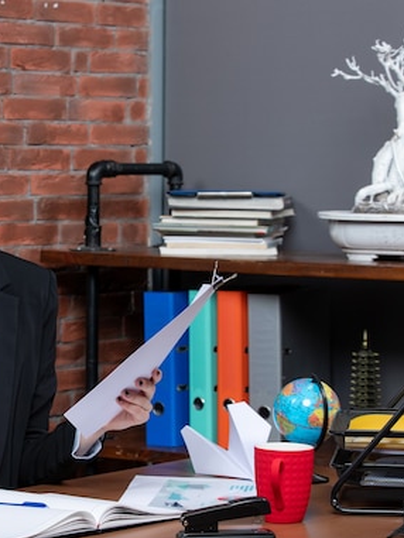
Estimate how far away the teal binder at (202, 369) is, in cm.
348.8
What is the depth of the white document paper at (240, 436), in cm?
238.9
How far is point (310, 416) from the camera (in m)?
2.34
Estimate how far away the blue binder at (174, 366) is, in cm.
356.1
